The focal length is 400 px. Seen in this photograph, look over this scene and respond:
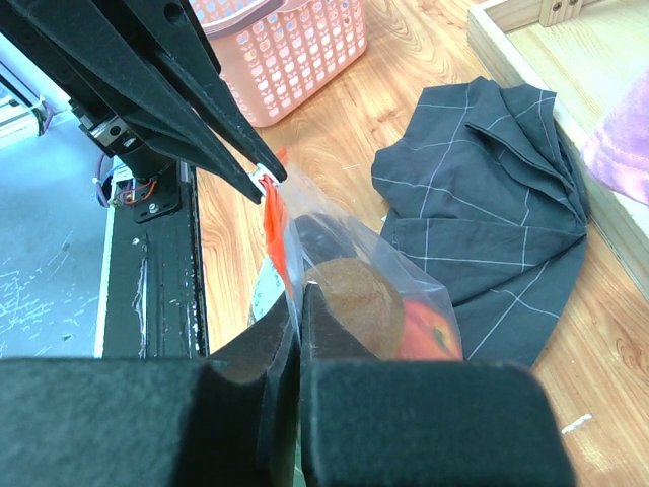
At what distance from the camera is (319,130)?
554 mm

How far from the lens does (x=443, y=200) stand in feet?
1.257

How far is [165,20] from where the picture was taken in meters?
0.155

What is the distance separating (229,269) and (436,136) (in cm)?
29.1

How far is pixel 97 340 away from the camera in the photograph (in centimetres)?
45.7

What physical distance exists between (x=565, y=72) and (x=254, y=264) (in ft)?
1.466

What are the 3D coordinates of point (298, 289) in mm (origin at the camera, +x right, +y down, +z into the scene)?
(-7, 15, 122)

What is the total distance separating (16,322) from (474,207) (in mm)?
577

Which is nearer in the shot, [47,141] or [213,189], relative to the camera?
[213,189]

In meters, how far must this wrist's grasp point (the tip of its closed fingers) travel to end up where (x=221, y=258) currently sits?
0.349

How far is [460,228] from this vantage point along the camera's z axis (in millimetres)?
369

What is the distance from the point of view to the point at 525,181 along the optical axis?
0.394m

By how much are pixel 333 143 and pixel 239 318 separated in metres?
0.261

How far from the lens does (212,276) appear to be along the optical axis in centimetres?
46.7

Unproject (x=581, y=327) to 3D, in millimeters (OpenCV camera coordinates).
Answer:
(222, 74, 333)

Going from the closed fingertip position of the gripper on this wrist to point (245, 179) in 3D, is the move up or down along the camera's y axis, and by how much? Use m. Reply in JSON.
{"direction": "up", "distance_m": 0.048}

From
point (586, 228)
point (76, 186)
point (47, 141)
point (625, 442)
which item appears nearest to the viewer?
point (625, 442)

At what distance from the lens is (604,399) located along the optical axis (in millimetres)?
302

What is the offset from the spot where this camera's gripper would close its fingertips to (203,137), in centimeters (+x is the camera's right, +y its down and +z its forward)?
(-4.5, -6.5, 2.3)

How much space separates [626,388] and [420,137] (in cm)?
32.3

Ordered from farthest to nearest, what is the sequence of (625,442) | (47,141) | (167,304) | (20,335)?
1. (47,141)
2. (20,335)
3. (167,304)
4. (625,442)

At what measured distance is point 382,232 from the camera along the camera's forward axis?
41.9 centimetres

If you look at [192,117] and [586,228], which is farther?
[586,228]

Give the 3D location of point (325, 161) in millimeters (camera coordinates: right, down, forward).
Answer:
(5, -103, 518)

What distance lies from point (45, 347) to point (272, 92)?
430 mm

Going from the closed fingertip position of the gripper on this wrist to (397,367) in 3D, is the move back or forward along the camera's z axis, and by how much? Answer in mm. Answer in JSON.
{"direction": "back", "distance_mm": 116}

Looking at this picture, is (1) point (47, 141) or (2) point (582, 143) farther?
(1) point (47, 141)
